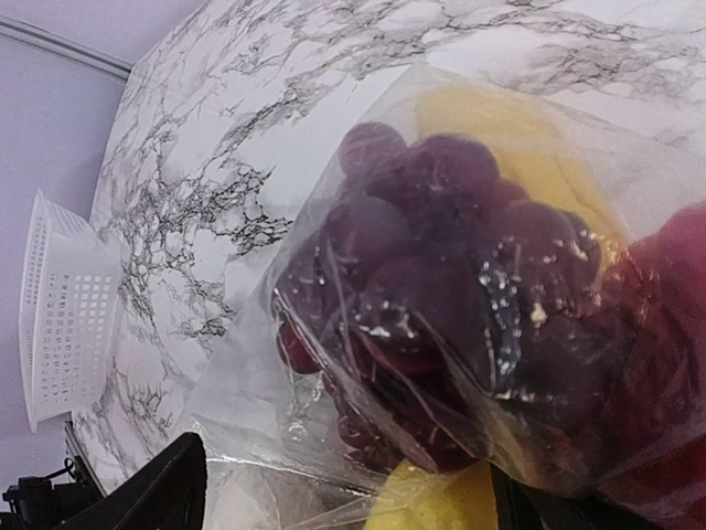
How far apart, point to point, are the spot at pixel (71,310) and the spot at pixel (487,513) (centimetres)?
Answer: 42.1 centimetres
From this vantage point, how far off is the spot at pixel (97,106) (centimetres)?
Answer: 61.6 centimetres
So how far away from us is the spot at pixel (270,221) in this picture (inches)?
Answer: 9.4 inches
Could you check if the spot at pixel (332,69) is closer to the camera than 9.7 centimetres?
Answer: no
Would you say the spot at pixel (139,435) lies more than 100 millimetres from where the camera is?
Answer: yes
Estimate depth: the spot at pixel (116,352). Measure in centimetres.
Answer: 39.4 centimetres
